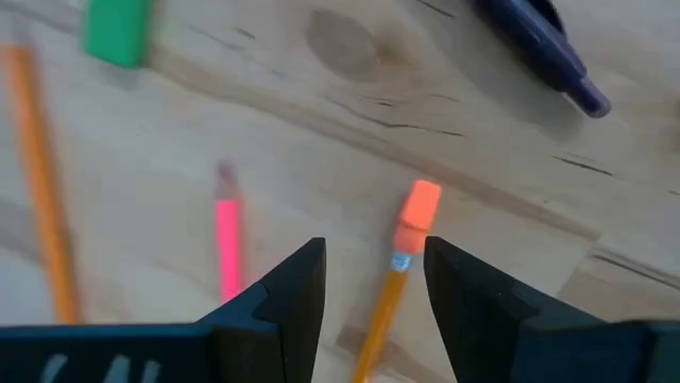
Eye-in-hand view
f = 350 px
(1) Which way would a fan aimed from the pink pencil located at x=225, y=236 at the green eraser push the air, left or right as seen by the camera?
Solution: Left.
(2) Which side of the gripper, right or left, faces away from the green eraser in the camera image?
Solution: Right.
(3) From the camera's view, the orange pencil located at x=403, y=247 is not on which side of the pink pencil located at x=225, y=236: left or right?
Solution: Left.
